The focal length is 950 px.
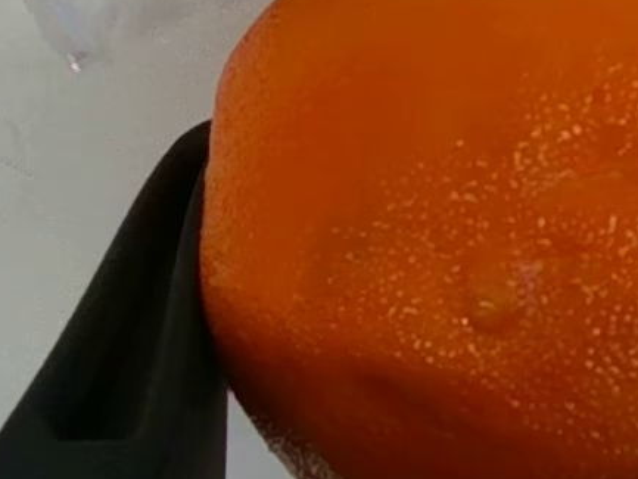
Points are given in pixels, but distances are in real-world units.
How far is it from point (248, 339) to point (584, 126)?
1.34 inches

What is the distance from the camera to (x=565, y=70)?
0.233 ft

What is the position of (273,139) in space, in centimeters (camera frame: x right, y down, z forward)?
(-0.4, -0.9, 8.3)

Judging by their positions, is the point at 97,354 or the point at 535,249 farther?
the point at 97,354

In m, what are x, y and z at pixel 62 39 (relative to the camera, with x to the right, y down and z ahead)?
(-0.037, -0.030, 0.147)

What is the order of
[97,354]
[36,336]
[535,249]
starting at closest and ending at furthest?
[535,249] → [97,354] → [36,336]

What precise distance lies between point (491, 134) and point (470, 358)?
1.7cm

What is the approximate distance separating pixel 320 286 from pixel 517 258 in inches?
0.64

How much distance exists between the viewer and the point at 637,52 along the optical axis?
0.07m

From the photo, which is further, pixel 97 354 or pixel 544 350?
pixel 97 354

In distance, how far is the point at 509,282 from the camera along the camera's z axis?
0.07 meters

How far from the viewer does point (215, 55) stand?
0.476ft

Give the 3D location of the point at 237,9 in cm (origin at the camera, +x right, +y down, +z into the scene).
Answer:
(-1.1, -3.4, 14.1)

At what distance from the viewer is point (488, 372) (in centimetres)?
7.1

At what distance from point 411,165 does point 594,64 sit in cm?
1.6

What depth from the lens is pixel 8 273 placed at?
6.80 inches

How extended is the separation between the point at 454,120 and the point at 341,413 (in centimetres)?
2.5

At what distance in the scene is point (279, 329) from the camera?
80 mm

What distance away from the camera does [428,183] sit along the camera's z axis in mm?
73

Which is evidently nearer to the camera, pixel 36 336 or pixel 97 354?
pixel 97 354

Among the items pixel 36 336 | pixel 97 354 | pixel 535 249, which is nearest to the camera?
pixel 535 249

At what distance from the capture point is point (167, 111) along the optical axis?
151mm
